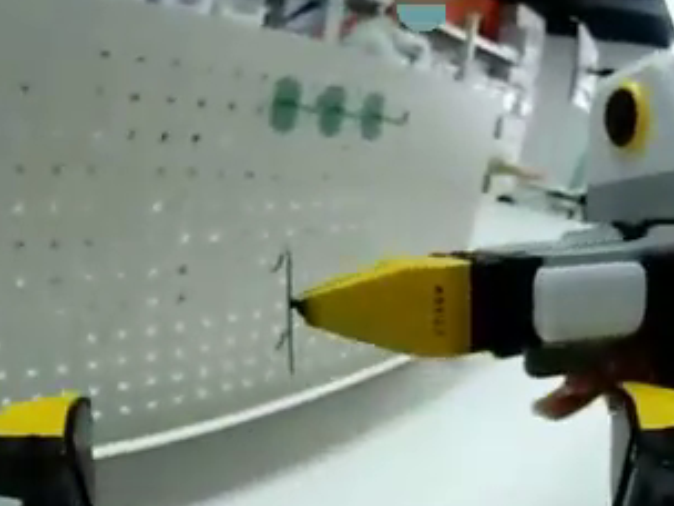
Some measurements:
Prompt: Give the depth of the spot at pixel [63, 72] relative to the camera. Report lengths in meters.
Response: 0.242 meters

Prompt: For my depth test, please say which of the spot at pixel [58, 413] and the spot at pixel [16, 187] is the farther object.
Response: the spot at pixel [16, 187]

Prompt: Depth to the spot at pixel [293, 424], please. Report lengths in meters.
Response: 0.473 meters

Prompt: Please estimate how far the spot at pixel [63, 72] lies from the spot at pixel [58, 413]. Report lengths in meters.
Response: 0.236 meters

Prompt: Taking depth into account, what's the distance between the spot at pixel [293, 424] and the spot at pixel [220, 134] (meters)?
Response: 0.304 meters

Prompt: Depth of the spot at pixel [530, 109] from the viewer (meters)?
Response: 5.082 meters

